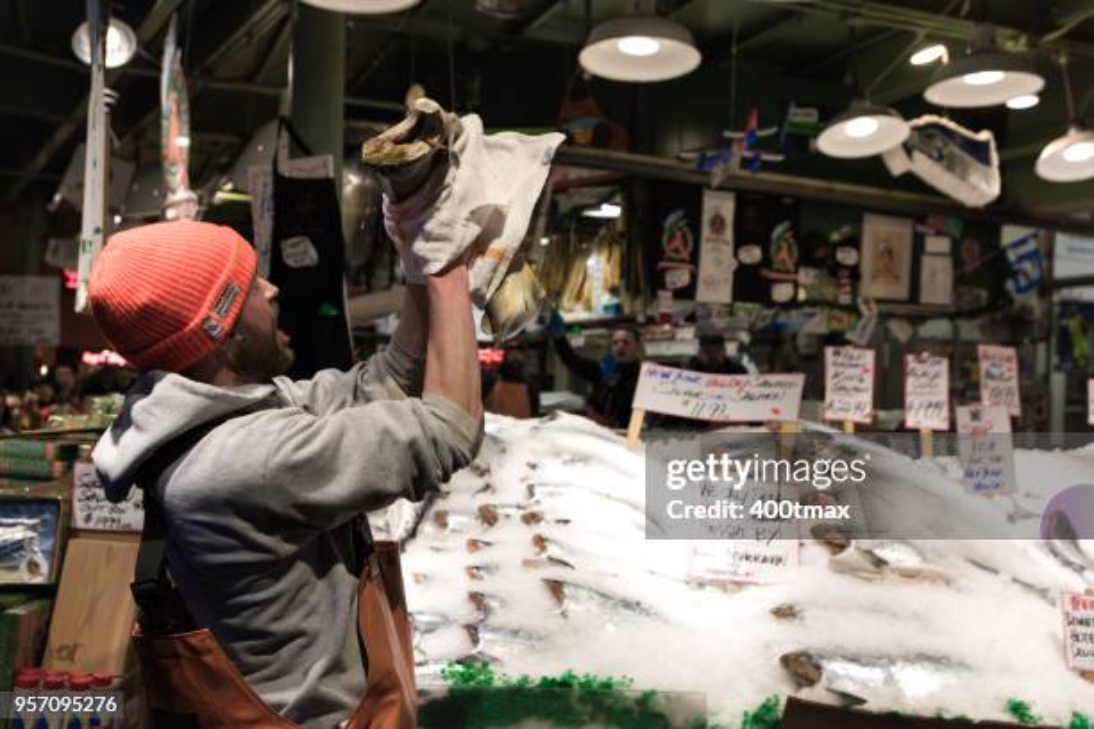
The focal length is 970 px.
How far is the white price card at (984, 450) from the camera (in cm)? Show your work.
Opposite edges: (982, 404), (987, 495)
Actual size ~ 23.7 cm
Size in the image = sqrt((987 - 982)**2 + (495 - 404)**2) = 91 px
Distance = focal length * actual size / size in the image = 970 * 23.7 / 91 = 252.6 cm
